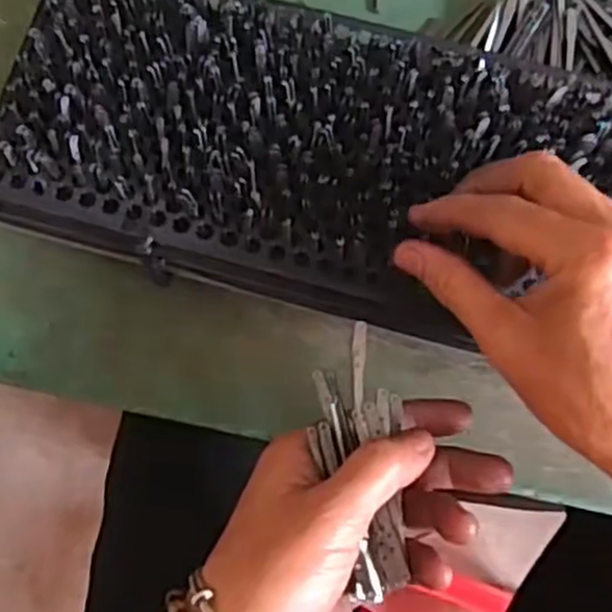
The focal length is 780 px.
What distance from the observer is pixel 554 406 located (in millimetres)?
290

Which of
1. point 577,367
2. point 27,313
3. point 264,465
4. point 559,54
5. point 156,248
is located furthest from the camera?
point 559,54

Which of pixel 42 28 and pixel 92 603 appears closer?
pixel 42 28

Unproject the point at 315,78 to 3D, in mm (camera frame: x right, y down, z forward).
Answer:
(5, -109, 368)

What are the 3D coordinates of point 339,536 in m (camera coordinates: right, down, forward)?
(0.012, 0.082, 0.290)

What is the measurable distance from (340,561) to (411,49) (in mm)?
237

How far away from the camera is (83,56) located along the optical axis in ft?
1.204

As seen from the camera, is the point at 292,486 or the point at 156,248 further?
the point at 156,248

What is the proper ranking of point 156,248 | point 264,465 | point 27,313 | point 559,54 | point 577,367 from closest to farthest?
1. point 577,367
2. point 264,465
3. point 156,248
4. point 27,313
5. point 559,54

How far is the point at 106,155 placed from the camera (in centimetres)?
36.3

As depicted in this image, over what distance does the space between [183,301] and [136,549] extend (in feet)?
0.572

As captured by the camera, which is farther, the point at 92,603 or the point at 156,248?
the point at 92,603

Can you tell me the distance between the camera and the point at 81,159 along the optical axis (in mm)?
364

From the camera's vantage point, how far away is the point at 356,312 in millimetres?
377

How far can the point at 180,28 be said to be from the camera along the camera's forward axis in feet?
1.222

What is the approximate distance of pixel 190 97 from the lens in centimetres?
36.3

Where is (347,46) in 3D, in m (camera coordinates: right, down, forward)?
(0.020, -0.127, 0.376)

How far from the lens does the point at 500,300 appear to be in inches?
11.87

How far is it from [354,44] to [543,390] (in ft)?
0.626

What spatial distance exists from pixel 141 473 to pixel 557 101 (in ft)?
1.091

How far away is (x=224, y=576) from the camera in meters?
0.289

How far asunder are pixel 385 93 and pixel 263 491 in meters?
0.191
